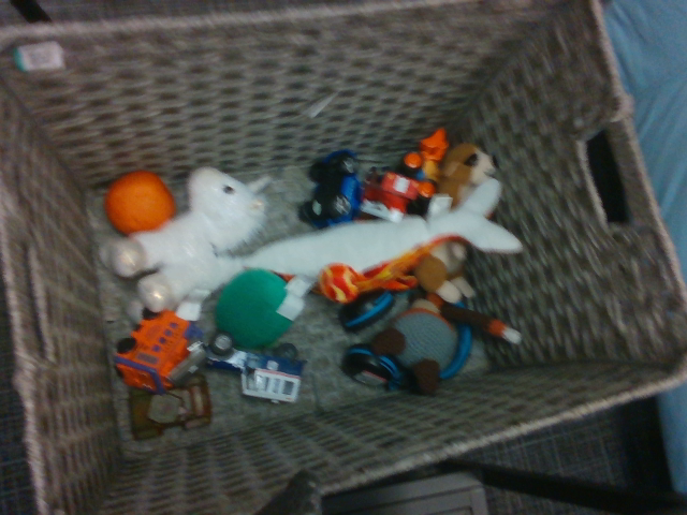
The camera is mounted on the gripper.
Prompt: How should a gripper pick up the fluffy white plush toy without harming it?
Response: Grip it gently around its soft body and lift slowly so nothing tangled with it gets dragged along.

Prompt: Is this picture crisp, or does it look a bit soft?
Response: It looks soft and slightly blurry, with rather dim lighting.

Prompt: How far is the spot at (364, 260) to the toy car seen at (159, 352) (mm)? Roughly is fine. Leave out the unit.
Response: 291

Prompt: Give the depth of the toy car seen at (159, 352) relative to the camera. Measure in mm. Roughly is fine. Leave out the unit.
Response: 823

Prompt: From the camera, how far is the green ball seen at (253, 309) (mm)? Roughly is fine. Leave out the unit.
Response: 873

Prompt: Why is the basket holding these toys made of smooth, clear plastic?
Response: It isn't smooth or clear; the basket has a woven, grey-brown texture.

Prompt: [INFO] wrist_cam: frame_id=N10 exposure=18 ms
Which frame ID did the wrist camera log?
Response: The logged frame ID is N10.

